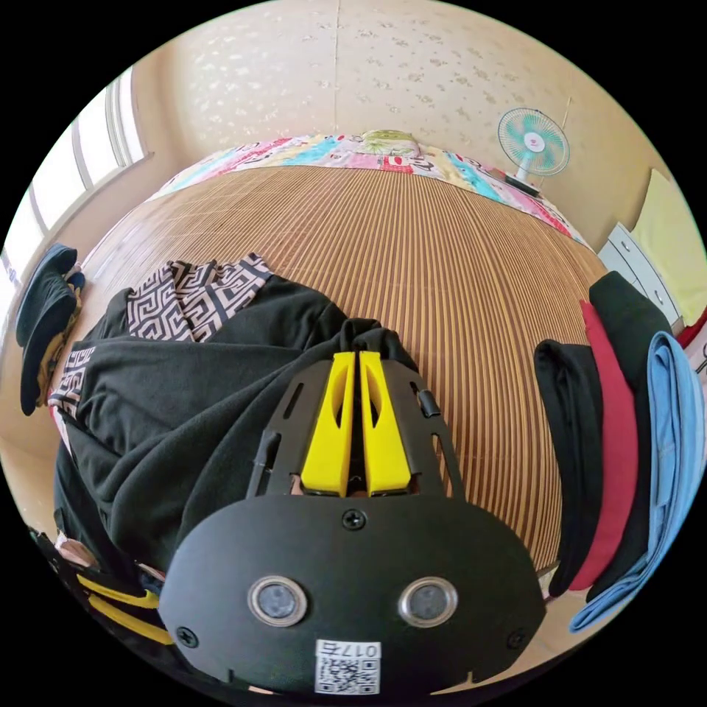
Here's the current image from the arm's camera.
How far from the camera would you say the spot at (440, 192) is?
=> 46.6 centimeters.
Compute the depth of the spot at (178, 327) in camera coordinates.
=> 22.0 centimeters.
What's the depth of the spot at (216, 349) in this frame?
=> 19.4 centimeters.
